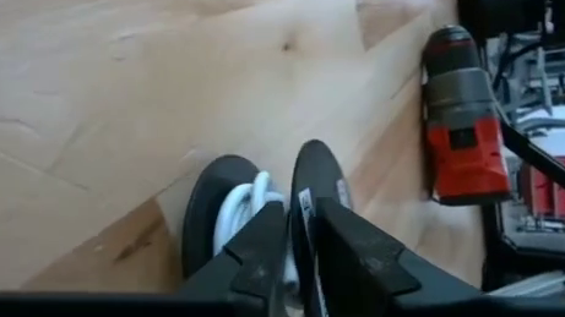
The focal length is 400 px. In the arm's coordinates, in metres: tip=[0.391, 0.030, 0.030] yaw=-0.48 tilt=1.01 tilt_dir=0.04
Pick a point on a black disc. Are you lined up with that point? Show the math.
Black disc: at (232, 171)
Spot straight below the gripper: (207, 210)
Gap right in the image ≈ 0.014 m
Gap up in the image ≈ 0.013 m
Image right, in the arm's axes = (cos(yaw), sin(yaw)) = (cos(-0.48), sin(-0.48)) = (0.887, -0.462)
Image up, in the arm's axes = (-sin(yaw), cos(yaw)) = (0.462, 0.887)
Move = gap right × image right + gap up × image up = 0.014 × (0.887, -0.462) + 0.013 × (0.462, 0.887) = (0.018, 0.005) m
New position = tip + move = (0.391, 0.030) + (0.018, 0.005) = (0.409, 0.035) m
Length of the move = √(0.018² + 0.005²) = 0.019 m
Lined up (within 0.02 m)? 0.019 < 0.02, so yes
